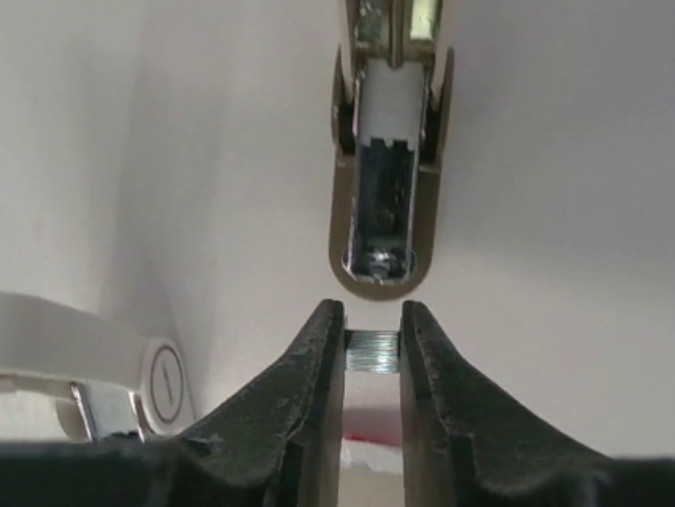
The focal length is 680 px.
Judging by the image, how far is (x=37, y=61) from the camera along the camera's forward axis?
0.615 ft

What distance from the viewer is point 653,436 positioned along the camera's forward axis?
0.622ft

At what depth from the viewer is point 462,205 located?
0.597 feet

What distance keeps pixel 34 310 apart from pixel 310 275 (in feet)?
0.241

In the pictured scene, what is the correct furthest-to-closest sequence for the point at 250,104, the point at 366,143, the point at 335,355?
the point at 250,104
the point at 366,143
the point at 335,355

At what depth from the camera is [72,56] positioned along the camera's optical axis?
0.186 m

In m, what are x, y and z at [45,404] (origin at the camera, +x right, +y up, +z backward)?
(-0.087, -0.045, -0.210)

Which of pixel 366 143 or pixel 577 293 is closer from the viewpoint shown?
pixel 366 143

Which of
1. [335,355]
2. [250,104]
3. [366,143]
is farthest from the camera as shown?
[250,104]

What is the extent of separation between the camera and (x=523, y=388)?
191 mm

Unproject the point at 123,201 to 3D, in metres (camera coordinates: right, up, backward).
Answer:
(-0.059, 0.015, -0.193)

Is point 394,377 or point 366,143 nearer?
point 366,143

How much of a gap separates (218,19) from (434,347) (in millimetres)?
112

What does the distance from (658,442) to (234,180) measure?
140mm

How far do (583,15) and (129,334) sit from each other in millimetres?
141

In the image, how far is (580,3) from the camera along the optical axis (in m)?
0.167

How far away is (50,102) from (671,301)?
178 mm

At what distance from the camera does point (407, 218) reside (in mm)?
168

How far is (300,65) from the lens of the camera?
179 millimetres

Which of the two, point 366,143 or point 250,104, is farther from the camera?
point 250,104

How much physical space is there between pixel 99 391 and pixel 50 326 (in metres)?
0.057

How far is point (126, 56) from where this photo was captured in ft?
0.605

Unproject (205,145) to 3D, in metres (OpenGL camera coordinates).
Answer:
(-0.035, 0.029, -0.187)
